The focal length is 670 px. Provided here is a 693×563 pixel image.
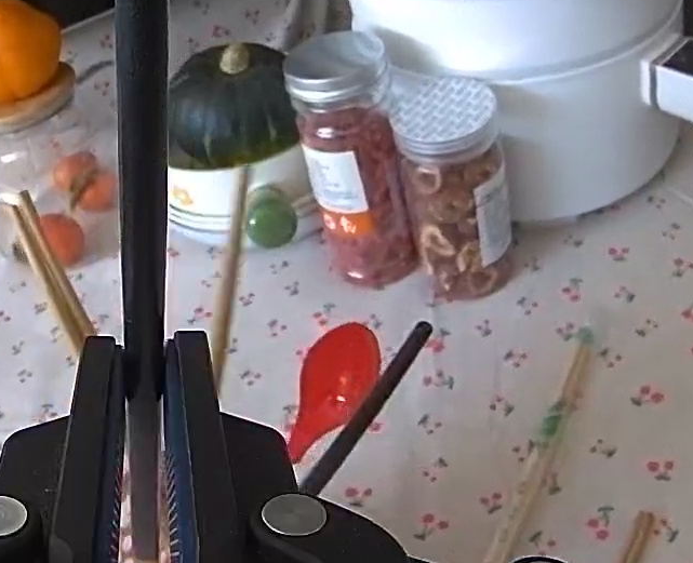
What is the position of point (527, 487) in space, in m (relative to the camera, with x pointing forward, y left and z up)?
(0.376, -0.091, -0.101)

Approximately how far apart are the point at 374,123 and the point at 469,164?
0.059m

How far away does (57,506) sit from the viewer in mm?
83

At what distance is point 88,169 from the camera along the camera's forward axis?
604 mm

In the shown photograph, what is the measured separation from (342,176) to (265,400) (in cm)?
13.3

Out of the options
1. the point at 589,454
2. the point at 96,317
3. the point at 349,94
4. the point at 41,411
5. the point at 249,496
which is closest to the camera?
the point at 249,496

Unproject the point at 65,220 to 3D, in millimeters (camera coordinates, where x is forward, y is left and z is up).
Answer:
(564, 207, 43)

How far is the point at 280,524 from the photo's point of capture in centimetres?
8.1

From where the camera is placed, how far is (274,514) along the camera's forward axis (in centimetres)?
8.2

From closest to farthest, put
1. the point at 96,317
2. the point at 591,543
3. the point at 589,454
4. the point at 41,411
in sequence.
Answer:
1. the point at 591,543
2. the point at 589,454
3. the point at 41,411
4. the point at 96,317

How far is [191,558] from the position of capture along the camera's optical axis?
0.255 feet

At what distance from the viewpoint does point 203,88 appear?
1.716ft

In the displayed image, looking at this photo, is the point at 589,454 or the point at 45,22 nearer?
the point at 589,454

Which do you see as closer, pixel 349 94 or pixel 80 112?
pixel 349 94

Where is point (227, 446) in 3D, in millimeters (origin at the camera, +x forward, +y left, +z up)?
(97, 14, -21)

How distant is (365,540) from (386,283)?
426mm

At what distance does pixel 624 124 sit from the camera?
45.7cm

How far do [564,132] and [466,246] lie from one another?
0.088m

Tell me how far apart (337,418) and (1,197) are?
374mm

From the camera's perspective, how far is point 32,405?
0.472 m

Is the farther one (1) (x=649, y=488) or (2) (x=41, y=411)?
(2) (x=41, y=411)

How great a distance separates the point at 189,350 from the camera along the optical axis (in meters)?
0.116

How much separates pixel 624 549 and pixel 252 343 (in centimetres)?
25.5
